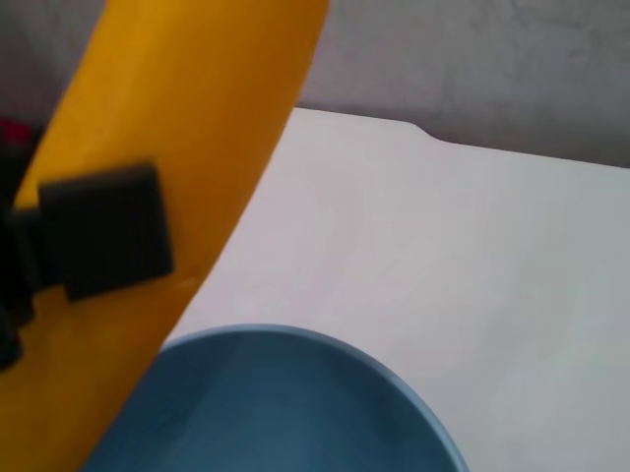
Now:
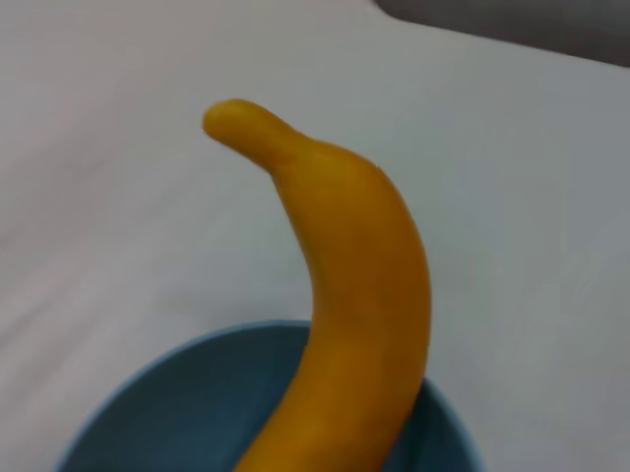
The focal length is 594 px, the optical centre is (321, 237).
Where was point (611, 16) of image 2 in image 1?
out of view
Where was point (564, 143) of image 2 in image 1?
out of view
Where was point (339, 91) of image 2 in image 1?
[403, 214]
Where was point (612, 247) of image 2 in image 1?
out of view
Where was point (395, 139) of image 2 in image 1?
[465, 259]
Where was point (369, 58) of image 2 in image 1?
[428, 180]
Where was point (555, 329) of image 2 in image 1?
out of view
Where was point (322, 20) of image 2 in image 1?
[377, 146]
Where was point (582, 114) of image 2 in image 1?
out of view
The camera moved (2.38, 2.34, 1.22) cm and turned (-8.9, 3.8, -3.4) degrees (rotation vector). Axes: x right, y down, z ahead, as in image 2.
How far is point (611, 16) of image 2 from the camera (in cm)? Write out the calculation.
Match in image 1: out of view, so can't triangulate
Depth by eye ≈ 44.1 cm
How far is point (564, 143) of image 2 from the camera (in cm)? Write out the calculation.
Match in image 1: out of view, so can't triangulate
Depth by eye ≈ 39.0 cm
